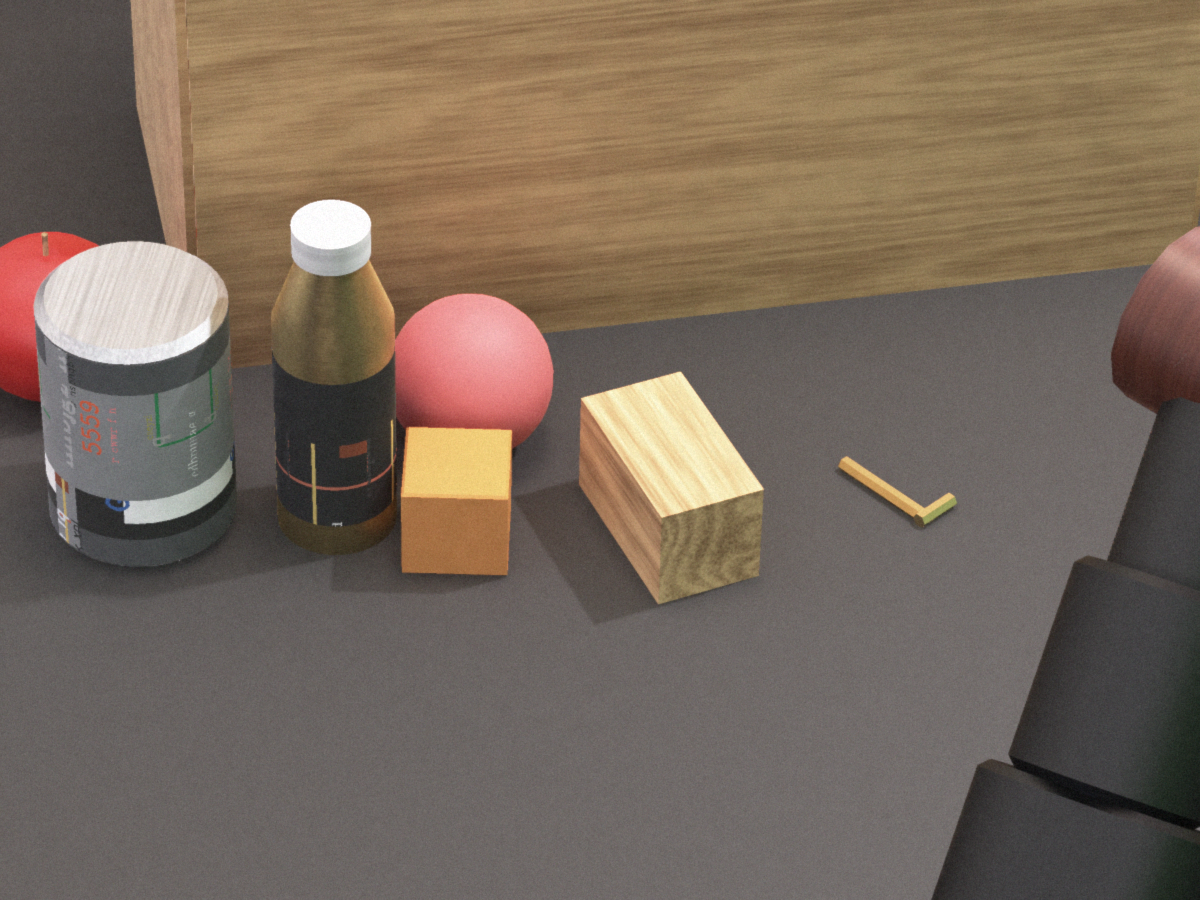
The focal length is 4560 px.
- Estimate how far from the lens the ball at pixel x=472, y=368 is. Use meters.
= 1.79
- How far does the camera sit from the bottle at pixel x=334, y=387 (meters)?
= 1.73
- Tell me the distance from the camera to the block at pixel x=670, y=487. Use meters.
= 1.76
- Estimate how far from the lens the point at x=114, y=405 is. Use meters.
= 1.72
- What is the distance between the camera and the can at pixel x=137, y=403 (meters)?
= 1.72
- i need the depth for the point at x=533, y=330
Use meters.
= 1.81
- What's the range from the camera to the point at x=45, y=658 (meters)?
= 1.74
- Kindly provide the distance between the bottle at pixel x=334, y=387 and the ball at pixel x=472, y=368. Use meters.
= 0.08
